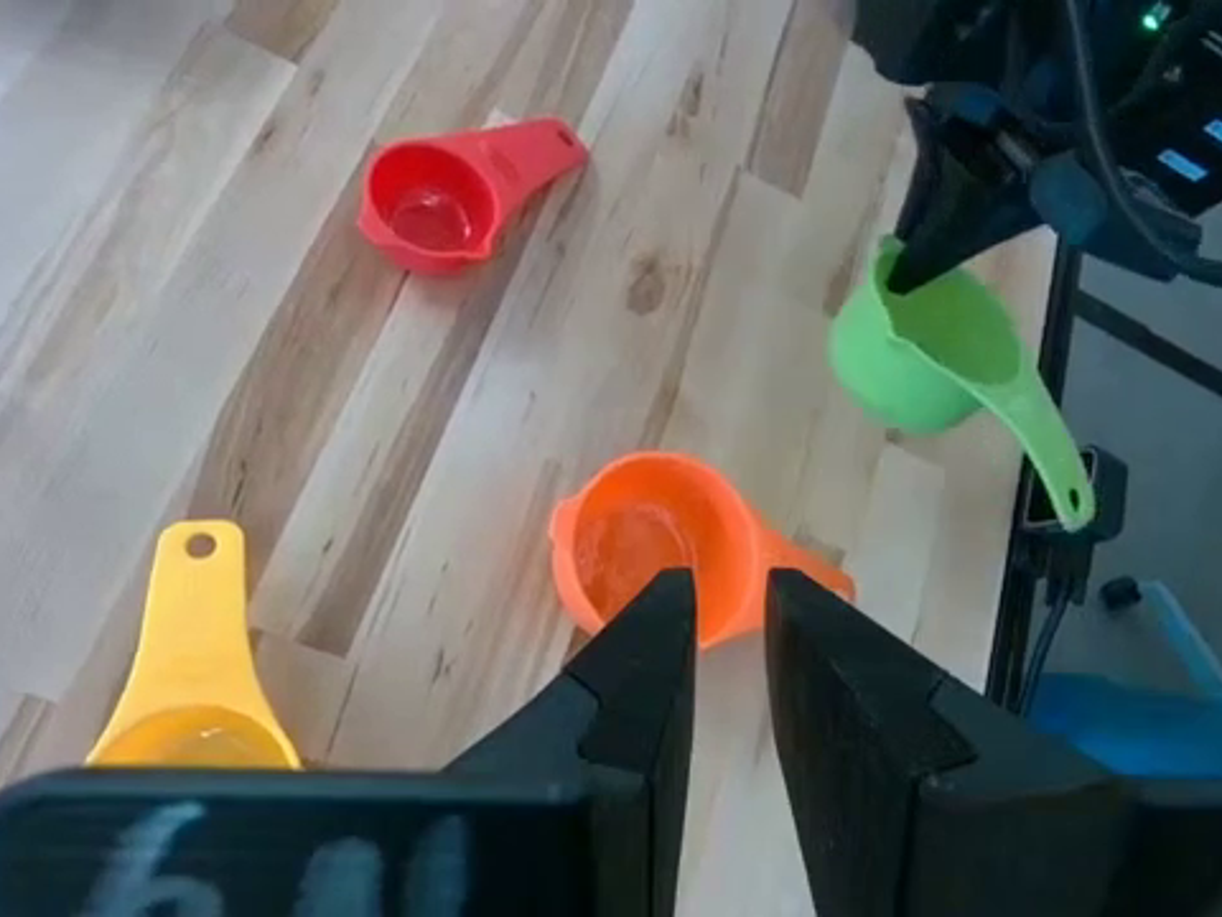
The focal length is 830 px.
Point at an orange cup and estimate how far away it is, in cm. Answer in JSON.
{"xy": [655, 518], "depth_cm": 39.6}
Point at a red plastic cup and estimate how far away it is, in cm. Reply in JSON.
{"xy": [451, 182], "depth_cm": 39.3}
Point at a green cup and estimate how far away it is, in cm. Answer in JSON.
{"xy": [927, 355], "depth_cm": 40.9}
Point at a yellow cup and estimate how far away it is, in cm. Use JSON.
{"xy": [192, 717], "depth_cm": 28.7}
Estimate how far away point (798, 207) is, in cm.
48.6
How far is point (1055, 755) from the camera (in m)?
0.06
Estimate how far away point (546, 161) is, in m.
0.41
